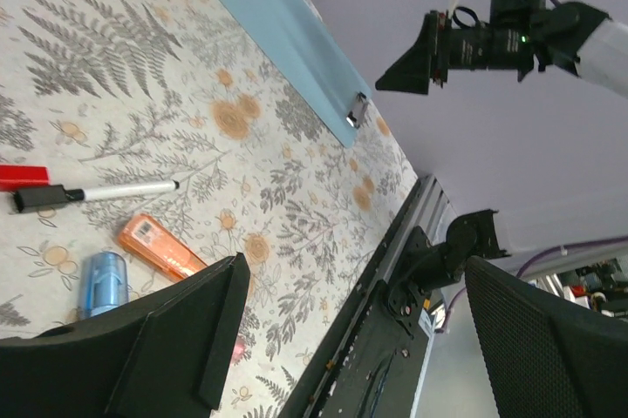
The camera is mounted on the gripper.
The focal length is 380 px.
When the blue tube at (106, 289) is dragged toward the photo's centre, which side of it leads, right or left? right
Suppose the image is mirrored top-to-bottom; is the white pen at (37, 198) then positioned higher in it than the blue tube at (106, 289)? no
